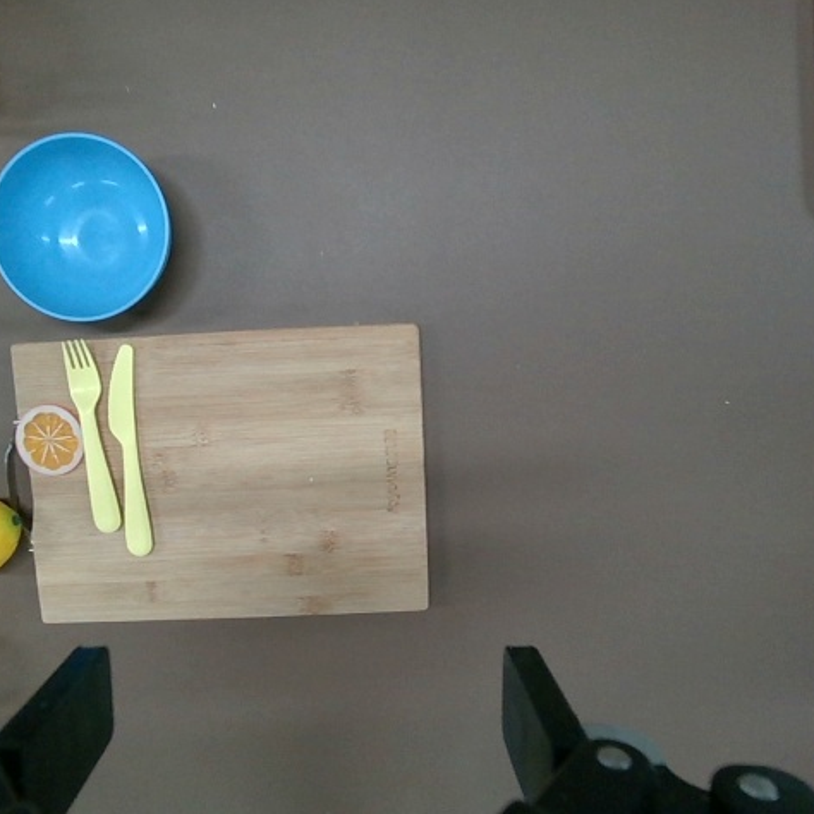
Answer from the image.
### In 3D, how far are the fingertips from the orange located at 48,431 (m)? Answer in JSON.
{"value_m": 0.445}

